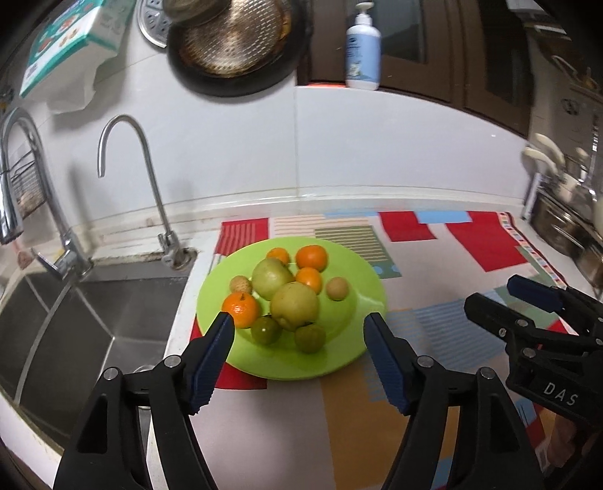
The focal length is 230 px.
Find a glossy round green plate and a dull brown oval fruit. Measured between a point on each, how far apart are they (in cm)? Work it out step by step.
Glossy round green plate: pixel (277, 361), depth ≈ 20.2 cm
Dull brown oval fruit: pixel (338, 288), depth ≈ 26.6 cm
Difference in the image plane ≈ 9.0 cm
Depth difference = 26.6 - 20.2 = 6.4 cm
Straight-line distance = √(difference in the image plane² + depth difference²) = √(9.0² + 6.4²) = 11.0 cm
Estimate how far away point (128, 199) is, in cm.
38.1
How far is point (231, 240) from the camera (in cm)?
38.1
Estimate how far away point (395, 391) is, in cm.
6.8
